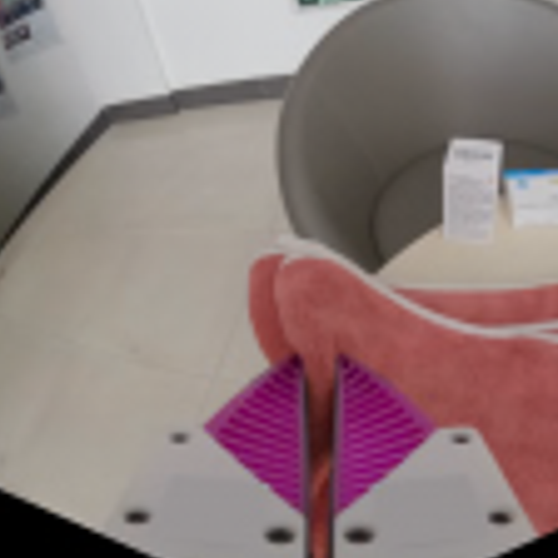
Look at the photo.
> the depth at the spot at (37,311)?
5.5 ft
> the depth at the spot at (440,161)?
2.9 ft
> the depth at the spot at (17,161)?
11.2 ft
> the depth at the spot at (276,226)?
5.3 ft
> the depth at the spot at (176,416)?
3.9 ft
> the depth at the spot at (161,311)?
4.9 ft
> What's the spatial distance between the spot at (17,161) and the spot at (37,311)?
8.3 ft
